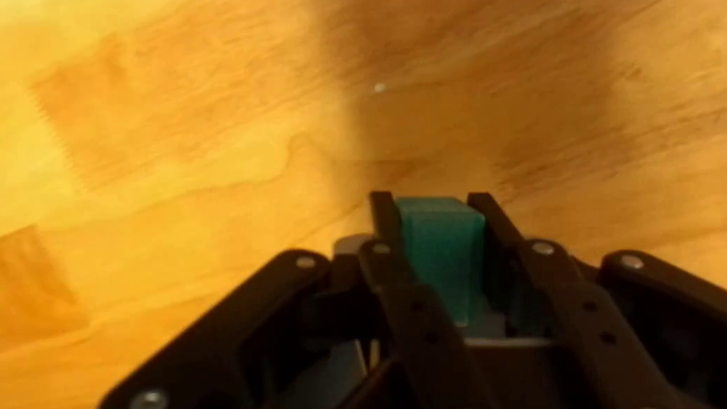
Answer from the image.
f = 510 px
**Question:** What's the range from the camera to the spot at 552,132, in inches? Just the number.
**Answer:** 9.3

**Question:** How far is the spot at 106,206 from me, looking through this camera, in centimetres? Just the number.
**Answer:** 28.8

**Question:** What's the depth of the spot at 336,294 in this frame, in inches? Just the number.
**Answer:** 4.6

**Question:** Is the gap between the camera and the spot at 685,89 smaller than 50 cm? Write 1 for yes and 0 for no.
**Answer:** 1

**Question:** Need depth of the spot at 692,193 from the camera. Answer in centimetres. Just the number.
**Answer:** 23.7

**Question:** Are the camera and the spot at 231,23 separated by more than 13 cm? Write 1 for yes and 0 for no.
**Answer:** 1

